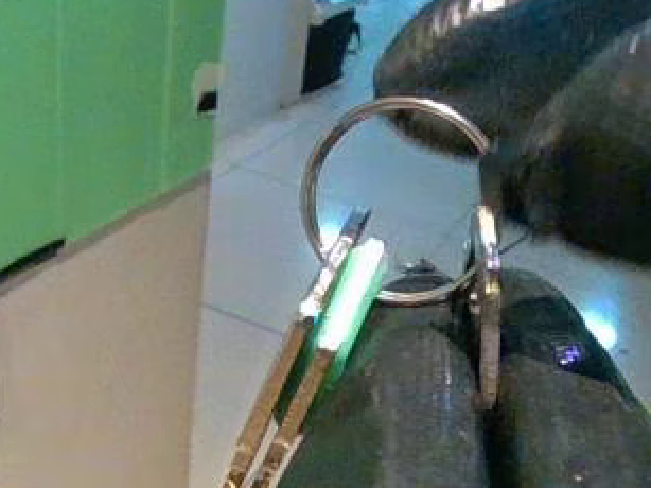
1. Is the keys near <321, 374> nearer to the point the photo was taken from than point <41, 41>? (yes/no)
Yes
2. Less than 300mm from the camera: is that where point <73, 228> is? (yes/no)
No
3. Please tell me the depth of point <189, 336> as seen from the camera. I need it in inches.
Roughly 31.8in from the viewpoint.
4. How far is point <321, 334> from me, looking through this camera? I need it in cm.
I'd estimate 7.9cm.
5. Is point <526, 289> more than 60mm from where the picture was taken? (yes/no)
Yes
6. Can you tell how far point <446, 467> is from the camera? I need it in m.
Roughly 0.063m from the viewpoint.
